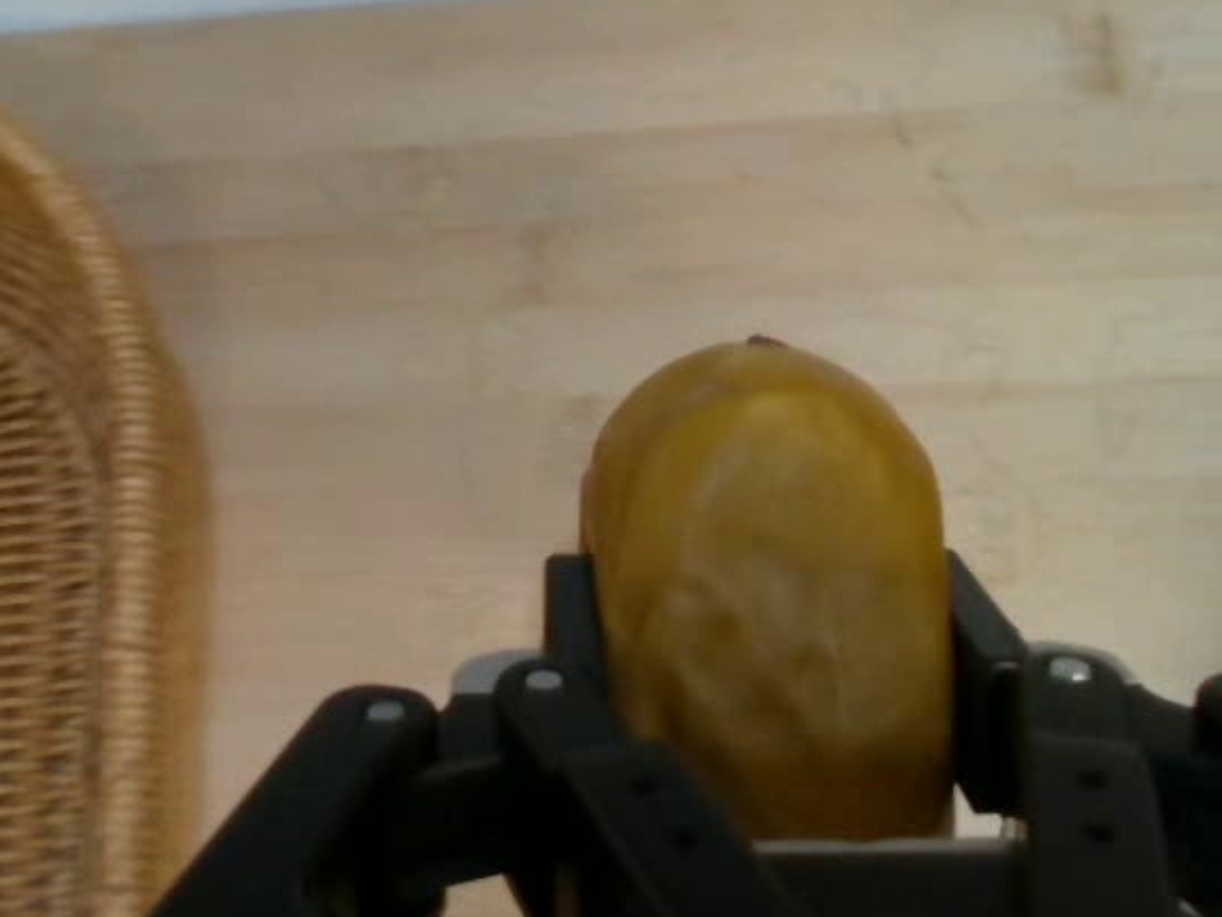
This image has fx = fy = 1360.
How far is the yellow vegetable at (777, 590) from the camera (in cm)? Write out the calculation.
Actual size: about 3.9 cm
Edge pixels: (597, 600), (947, 582)
Size in the image = sqrt((947 - 597)^2 + (600 - 582)^2) = 350 px
Distance from the camera = focal length * actual size / size in the image = 1360 * 3.9 / 350 = 15.2 cm
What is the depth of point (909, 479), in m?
0.156
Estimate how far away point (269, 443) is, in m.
0.360
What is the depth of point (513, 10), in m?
0.384
